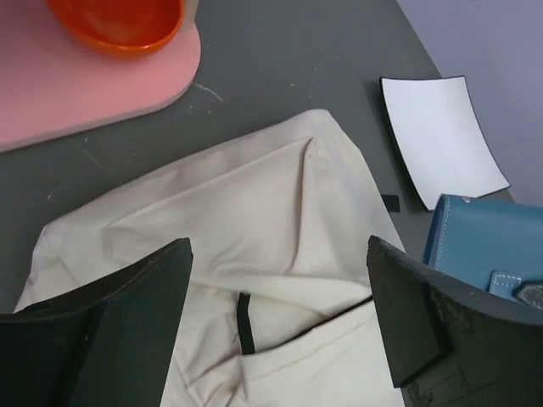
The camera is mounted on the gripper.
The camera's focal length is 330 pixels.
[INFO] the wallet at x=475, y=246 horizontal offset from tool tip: right: 0.150 m
